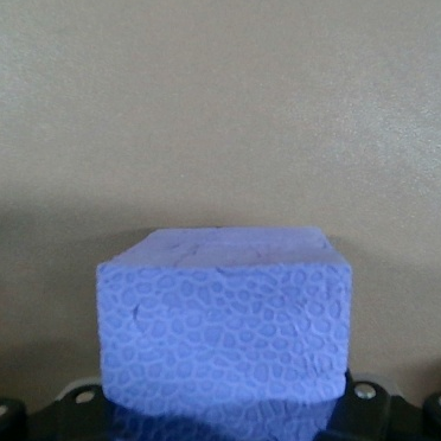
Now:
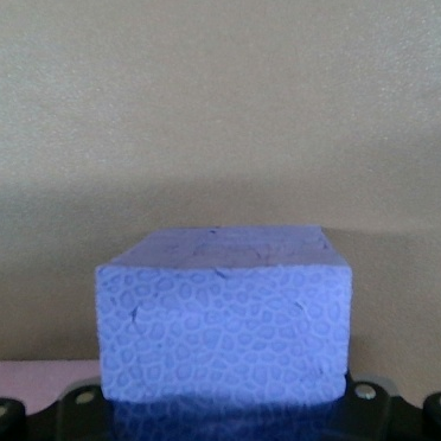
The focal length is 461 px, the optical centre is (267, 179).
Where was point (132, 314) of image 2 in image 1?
moved
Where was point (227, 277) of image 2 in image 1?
moved
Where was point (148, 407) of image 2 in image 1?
moved
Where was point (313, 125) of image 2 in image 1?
out of view
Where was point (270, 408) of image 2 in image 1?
moved
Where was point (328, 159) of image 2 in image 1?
out of view
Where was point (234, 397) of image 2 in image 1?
moved
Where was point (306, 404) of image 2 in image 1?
moved
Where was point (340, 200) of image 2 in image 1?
out of view
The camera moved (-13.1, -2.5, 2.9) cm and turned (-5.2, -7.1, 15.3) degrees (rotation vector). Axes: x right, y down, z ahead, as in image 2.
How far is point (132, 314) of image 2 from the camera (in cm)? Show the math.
Same point in image 1: it moved, so can't triangulate
Depth by eye ≈ 10.2 cm
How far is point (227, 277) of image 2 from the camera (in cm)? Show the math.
Same point in image 1: it moved, so can't triangulate
Depth by eye ≈ 10.2 cm
